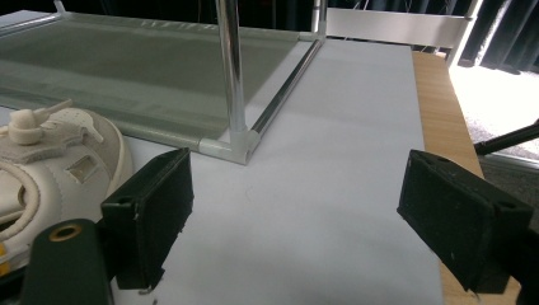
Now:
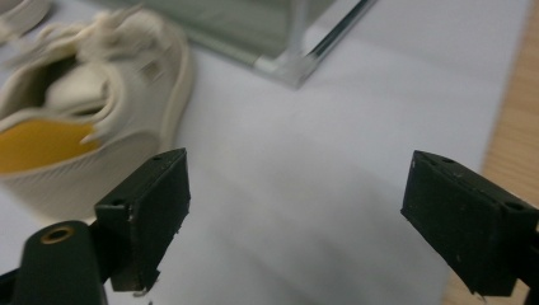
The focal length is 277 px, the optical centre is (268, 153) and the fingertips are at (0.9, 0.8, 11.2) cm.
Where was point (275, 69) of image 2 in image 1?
[220, 148]
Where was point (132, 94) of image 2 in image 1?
[59, 197]
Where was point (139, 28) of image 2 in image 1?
[66, 125]
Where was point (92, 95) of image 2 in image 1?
[5, 205]
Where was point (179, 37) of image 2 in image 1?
[117, 129]
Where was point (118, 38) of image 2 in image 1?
[41, 136]
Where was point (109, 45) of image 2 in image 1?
[30, 144]
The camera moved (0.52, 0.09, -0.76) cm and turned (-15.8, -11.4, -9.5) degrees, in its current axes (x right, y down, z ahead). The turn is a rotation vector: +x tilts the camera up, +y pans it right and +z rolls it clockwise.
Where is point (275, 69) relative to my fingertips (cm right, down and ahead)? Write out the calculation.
In image 1: (220, 148)
Lens distortion: small
Corrected for the turn = (220, 148) rotated by (15.8, 11.4, 9.5) degrees = (283, 66)
Disparity in x = 283 - 275 = 8 px, too small to triangulate
Depth by eye ≈ 18.9 cm
Right of the camera = (x - centre x) · depth / focal length = (275 - 268) · 18.9 / 277 = 0.5 cm
Down from the camera = (y - centre y) · depth / focal length = (69 - 153) · 18.9 / 277 = -5.7 cm
Offset = (right, down, depth) - fingertips = (0.5, -5.7, 18.9) - (0.9, 0.8, 11.2) = (-0.4, -6.5, 7.7) cm
If I closed now, would that point be between the fingertips? no
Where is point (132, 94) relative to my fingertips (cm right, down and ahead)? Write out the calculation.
In image 1: (59, 197)
Lens distortion: small
Corrected for the turn = (59, 197) rotated by (15.8, 11.4, 9.5) degrees = (136, 92)
Disparity in x = 136 - 132 = 4 px, too small to triangulate
Depth by eye ≈ 12.3 cm
Right of the camera = (x - centre x) · depth / focal length = (132 - 268) · 12.3 / 277 = -6.0 cm
Down from the camera = (y - centre y) · depth / focal length = (94 - 153) · 12.3 / 277 = -2.6 cm
Offset = (right, down, depth) - fingertips = (-6.0, -2.6, 12.3) - (0.9, 0.8, 11.2) = (-6.9, -3.4, 1.1) cm
If I closed now, would that point be between the fingertips? no
